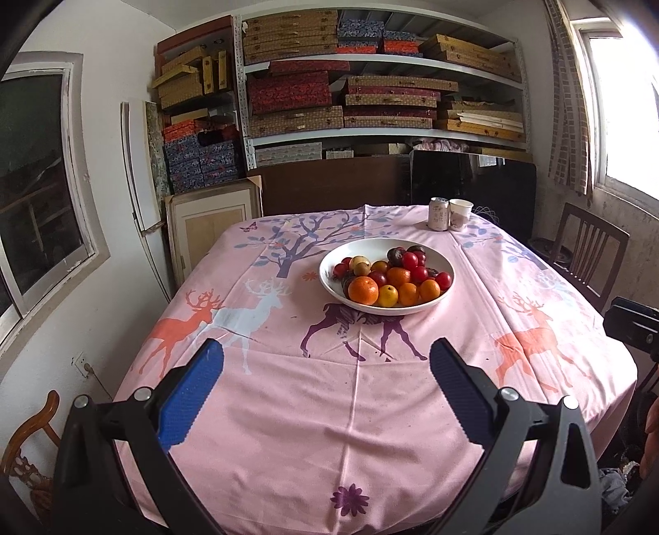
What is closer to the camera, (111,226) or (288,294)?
(288,294)

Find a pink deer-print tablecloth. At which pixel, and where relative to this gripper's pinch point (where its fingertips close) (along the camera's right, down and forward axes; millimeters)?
[288, 411], offset (-44, 127, 128)

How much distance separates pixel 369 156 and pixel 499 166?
844 millimetres

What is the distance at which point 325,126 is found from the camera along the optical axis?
4.126 feet

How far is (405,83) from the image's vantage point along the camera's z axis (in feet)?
3.85

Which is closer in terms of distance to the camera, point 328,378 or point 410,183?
point 328,378

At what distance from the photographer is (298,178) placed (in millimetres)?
1395

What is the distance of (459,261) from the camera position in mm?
525

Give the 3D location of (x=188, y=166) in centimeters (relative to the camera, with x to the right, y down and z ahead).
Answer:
(-90.7, -69.4, 139.8)

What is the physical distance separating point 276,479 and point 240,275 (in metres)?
0.44

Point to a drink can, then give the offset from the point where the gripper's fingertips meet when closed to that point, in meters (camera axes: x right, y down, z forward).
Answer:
(439, 214), offset (0.328, -0.200, 0.541)

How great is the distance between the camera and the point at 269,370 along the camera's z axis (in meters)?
0.32

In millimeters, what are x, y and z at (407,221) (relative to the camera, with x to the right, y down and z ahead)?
(258, -159, 765)

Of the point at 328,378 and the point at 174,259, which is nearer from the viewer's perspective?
the point at 328,378

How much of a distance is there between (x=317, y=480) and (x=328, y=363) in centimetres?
16.4

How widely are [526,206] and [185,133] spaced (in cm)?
233.7

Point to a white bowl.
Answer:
(329,283)

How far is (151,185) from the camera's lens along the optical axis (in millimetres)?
1265

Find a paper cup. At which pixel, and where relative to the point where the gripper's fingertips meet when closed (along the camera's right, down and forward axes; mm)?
(460, 214), offset (390, -201, 520)

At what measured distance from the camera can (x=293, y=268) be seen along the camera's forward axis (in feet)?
1.83

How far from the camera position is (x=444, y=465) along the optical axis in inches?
6.69
